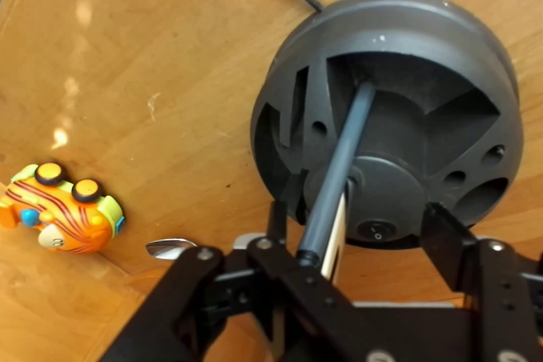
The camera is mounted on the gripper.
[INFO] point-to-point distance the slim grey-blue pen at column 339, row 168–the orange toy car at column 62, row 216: 34.6 cm
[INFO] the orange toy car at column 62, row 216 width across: 7.7 cm
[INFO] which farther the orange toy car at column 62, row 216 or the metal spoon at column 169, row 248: the metal spoon
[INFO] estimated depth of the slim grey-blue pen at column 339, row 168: 16.8 cm
